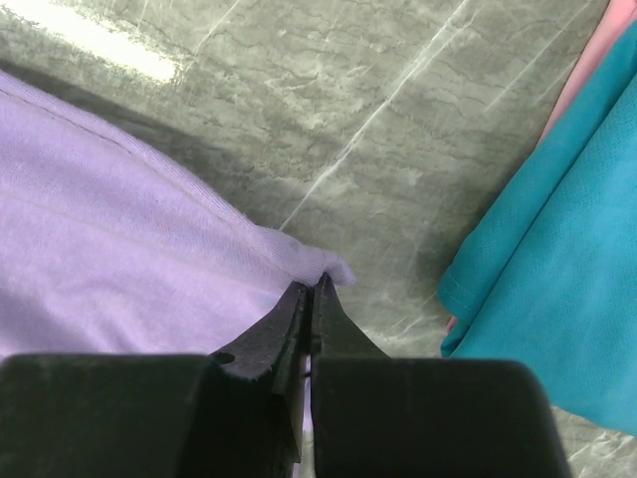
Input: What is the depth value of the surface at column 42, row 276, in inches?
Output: 6.8 in
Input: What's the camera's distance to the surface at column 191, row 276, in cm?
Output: 17.5 cm
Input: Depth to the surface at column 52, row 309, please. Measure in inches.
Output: 7.0 in
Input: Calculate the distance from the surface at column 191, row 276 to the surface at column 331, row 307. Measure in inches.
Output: 3.6 in
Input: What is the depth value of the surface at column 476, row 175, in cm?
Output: 20.4 cm
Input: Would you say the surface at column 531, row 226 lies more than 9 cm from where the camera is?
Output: yes
